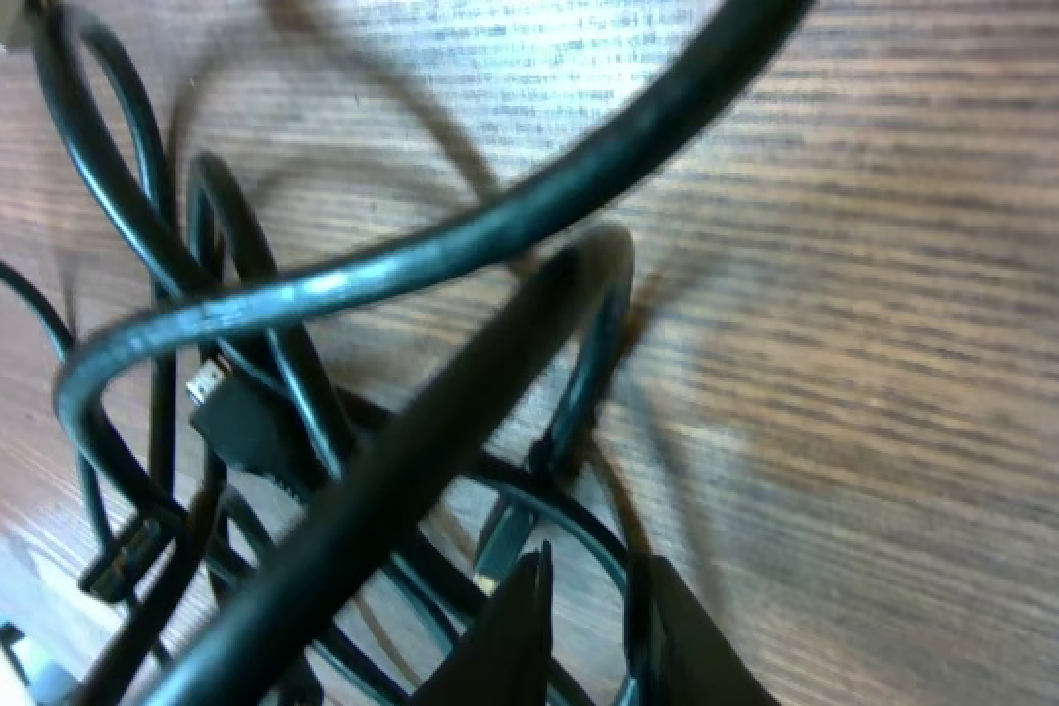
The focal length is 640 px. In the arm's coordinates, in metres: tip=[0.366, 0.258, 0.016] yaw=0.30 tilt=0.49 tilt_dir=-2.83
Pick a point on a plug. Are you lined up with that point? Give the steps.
Plug: at (240, 424)
Where the gripper would land: (662, 491)
Offset right in the picture ~ -0.094 m
Offset up in the picture ~ -0.004 m
Picture right, in the arm's axes = (cos(yaw), sin(yaw)) = (cos(0.30), sin(0.30)) = (0.955, 0.296)
Picture up, in the arm's axes = (-sin(yaw), cos(yaw)) = (-0.296, 0.955)
Move = offset right * picture right + offset up * picture up = -0.094 * (0.955, 0.296) + (-0.004) * (-0.296, 0.955) = (-0.089, -0.032) m
Goal = tip + move = (0.366, 0.258) + (-0.089, -0.032) = (0.277, 0.226) m
Distance to move = sqrt((-0.089)**2 + (-0.032)**2) = 0.095 m
Lined up (within 0.02 m)? 0.095 >= 0.02, so no
